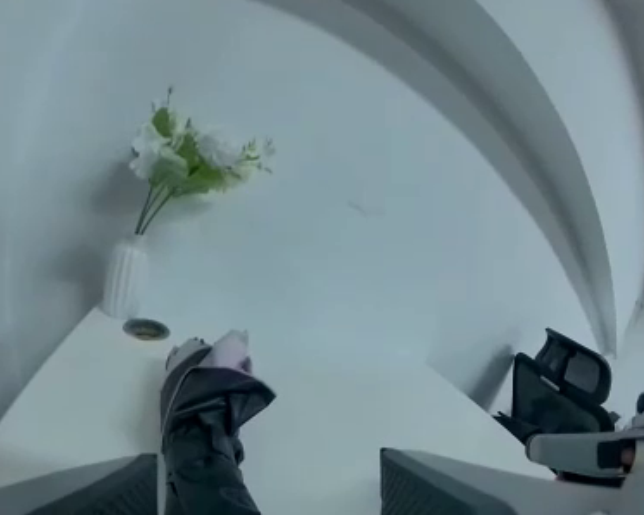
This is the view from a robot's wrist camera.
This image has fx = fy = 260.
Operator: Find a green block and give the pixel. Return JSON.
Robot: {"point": null}
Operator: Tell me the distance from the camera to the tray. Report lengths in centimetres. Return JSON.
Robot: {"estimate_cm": null}
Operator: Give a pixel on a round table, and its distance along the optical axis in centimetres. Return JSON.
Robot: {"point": null, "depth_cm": null}
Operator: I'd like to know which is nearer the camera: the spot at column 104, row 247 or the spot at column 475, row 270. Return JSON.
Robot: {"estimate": "spot at column 104, row 247"}
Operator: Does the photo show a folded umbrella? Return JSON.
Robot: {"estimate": true}
